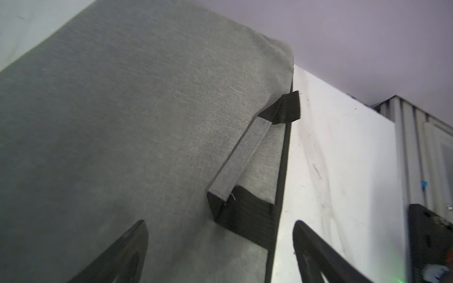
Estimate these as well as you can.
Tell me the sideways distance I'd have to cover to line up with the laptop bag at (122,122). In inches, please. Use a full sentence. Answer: With respect to the gripper tips, the lateral displacement of the laptop bag at (122,122) is 3.8 inches to the left.
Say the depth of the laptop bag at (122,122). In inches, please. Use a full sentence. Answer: The camera sees the laptop bag at (122,122) at a depth of 5.9 inches.
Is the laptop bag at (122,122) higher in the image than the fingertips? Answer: Yes.
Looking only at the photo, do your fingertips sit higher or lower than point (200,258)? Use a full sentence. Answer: In the photo, the fingertips appear higher than point (200,258).
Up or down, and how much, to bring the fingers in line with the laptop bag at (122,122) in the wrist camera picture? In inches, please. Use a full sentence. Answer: The up/down move of the end effector in its own frame that lines it up with the laptop bag at (122,122) is 1.3 inches up.
